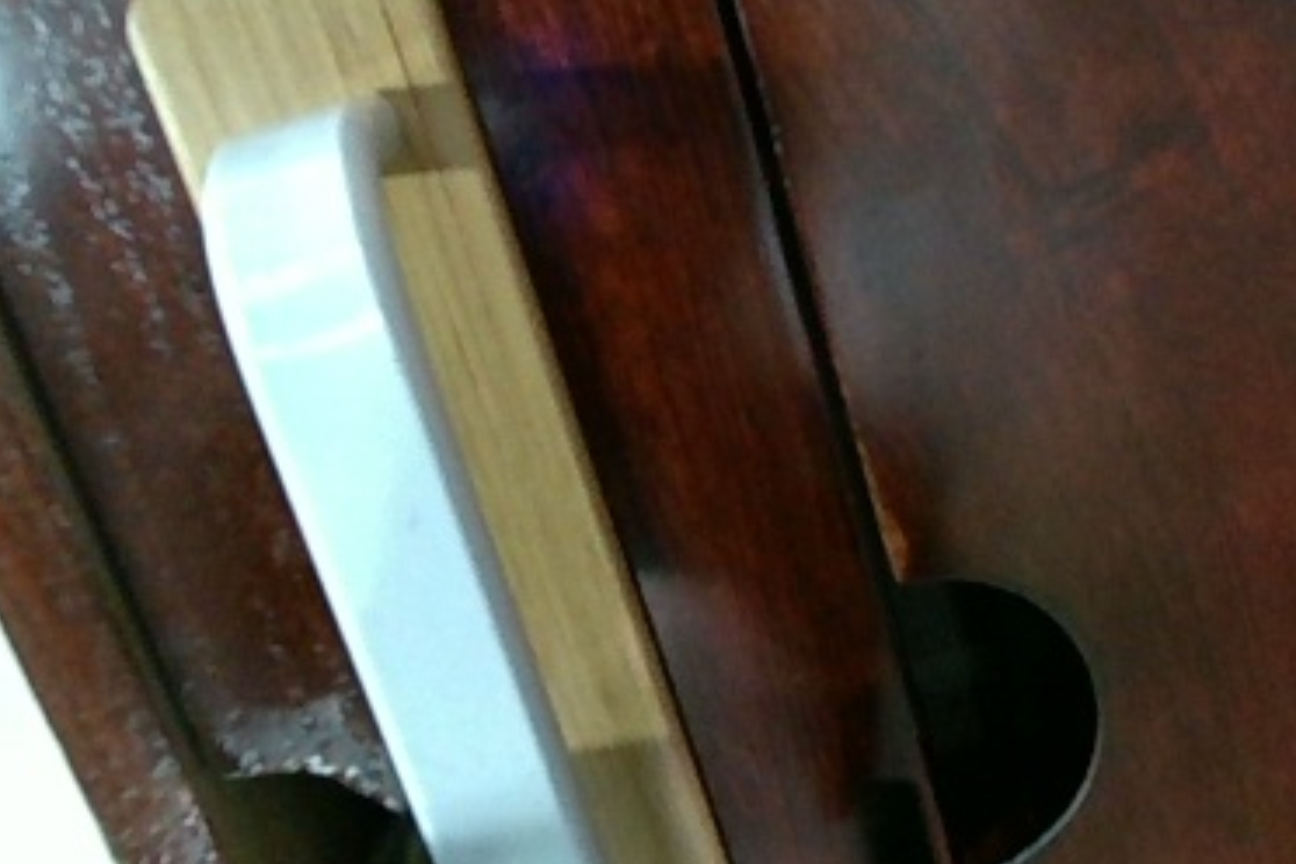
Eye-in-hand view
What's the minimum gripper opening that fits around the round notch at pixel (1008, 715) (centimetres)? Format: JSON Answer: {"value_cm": 2.1}
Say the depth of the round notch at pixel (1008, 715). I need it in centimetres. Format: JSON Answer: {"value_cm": 16.0}
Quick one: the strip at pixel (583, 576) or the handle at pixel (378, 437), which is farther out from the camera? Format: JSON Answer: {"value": "strip"}
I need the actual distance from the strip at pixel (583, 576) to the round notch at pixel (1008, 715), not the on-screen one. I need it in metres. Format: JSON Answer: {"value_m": 0.054}
